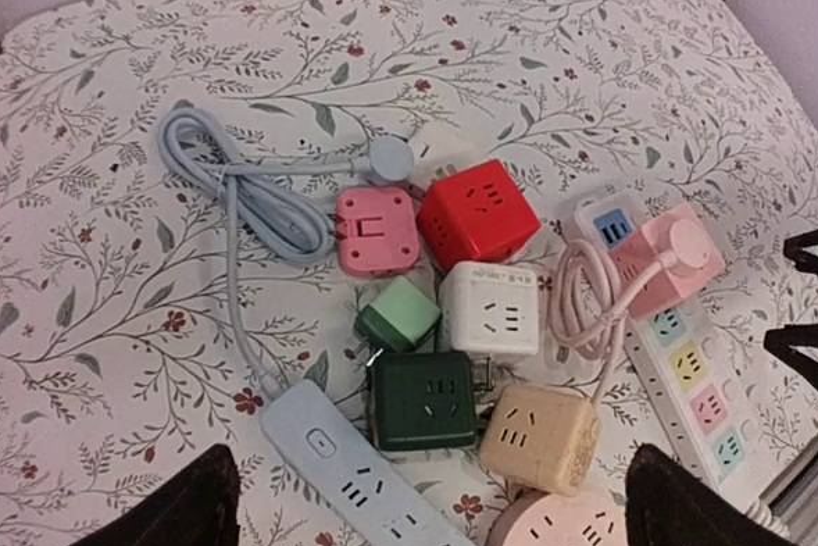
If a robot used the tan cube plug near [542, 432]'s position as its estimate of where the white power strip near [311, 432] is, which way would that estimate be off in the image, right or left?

Right.

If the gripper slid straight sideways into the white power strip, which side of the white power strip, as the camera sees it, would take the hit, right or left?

Right.

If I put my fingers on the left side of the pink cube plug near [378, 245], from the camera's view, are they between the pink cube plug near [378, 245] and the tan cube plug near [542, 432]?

No.

